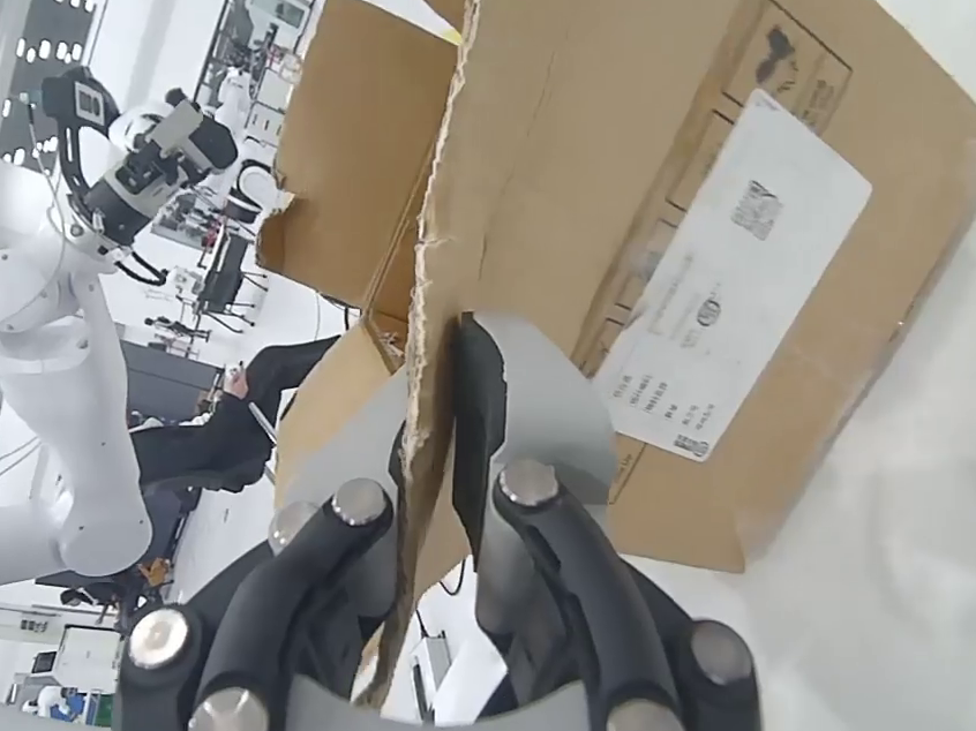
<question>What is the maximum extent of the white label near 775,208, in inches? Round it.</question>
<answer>6</answer>
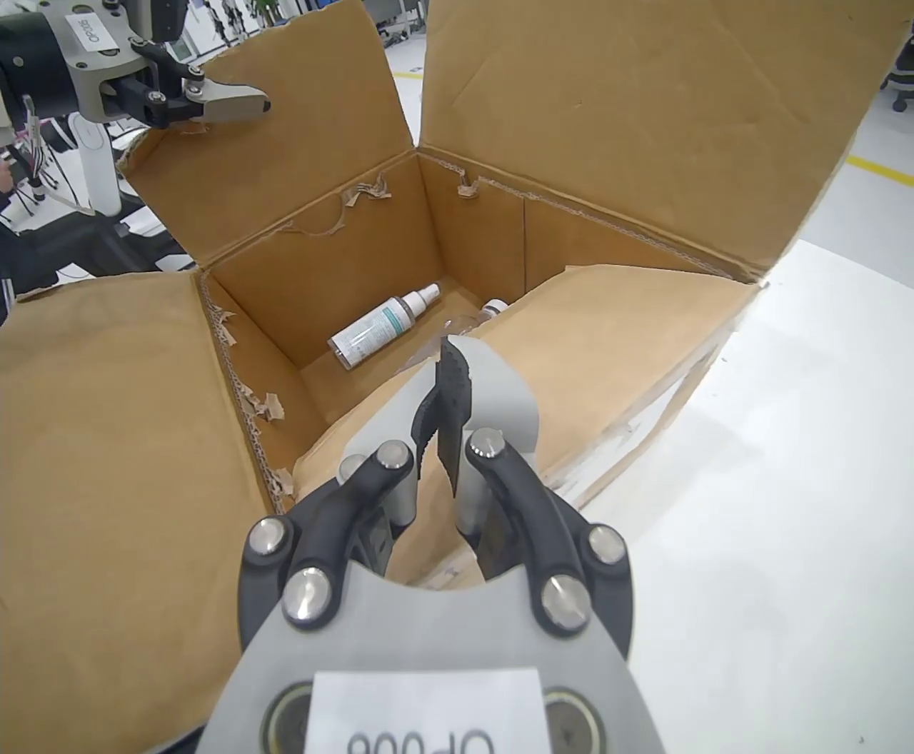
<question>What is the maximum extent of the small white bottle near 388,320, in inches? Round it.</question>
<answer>5</answer>
